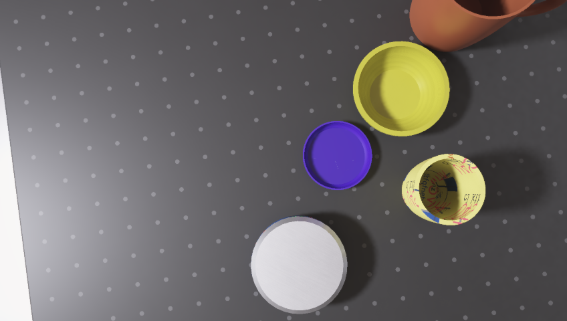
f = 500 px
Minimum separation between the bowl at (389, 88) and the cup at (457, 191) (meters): 0.027 m
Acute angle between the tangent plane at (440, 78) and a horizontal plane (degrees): 76°
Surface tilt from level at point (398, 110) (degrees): 0°
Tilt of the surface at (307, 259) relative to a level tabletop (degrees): 0°
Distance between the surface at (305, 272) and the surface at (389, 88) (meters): 0.192 m
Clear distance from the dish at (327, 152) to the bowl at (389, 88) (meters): 0.011 m
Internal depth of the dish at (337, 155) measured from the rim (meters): 0.009 m
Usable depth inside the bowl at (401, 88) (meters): 0.026 m
